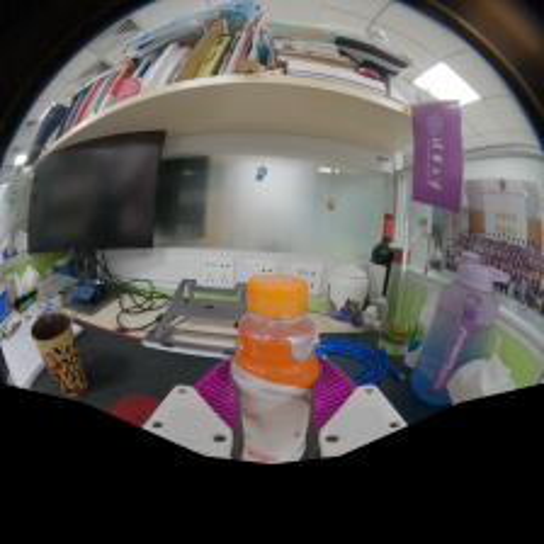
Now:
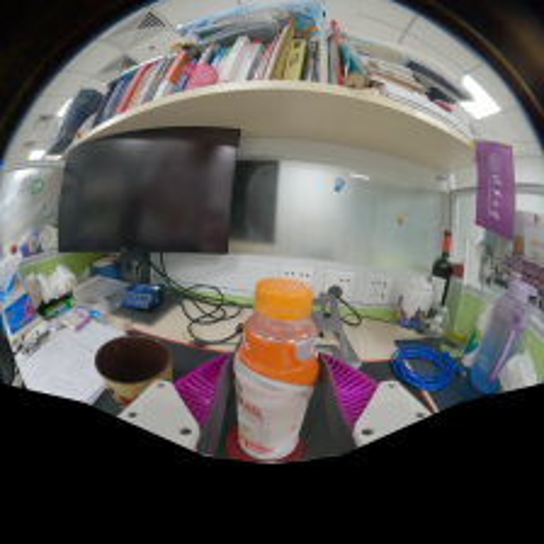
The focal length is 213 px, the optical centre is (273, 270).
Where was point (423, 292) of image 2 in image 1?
[355, 281]
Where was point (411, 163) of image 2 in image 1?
[345, 145]
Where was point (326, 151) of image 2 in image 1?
[248, 142]
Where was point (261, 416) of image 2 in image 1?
moved
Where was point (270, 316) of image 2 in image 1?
moved
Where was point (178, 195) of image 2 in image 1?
[112, 197]
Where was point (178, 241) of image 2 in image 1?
[112, 238]
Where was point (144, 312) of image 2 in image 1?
[87, 303]
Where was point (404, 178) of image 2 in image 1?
[335, 161]
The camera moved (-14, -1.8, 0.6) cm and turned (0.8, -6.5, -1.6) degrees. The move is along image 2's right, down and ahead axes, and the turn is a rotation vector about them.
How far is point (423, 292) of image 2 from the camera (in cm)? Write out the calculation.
In image 1: (355, 281)
Lens distortion: too large to triangulate
Estimated depth ≈ 42.0 cm
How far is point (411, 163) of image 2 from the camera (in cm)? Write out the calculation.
In image 1: (345, 145)
Lens distortion: too large to triangulate
Estimated depth ≈ 45.2 cm
